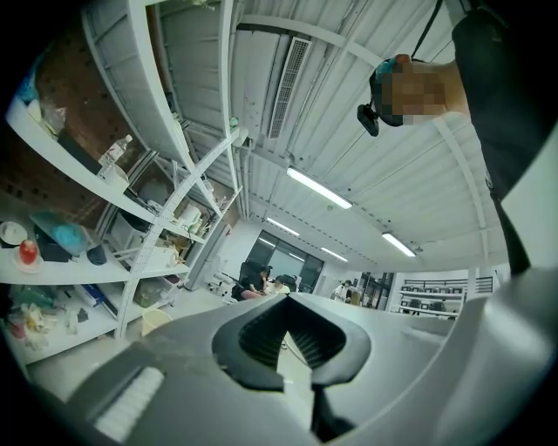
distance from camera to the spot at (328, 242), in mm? 4419
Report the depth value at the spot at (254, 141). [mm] 1790
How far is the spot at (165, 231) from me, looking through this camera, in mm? 1356
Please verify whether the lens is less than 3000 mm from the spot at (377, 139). yes
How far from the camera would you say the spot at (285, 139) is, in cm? 182.7
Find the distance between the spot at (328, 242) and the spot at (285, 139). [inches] 140.4
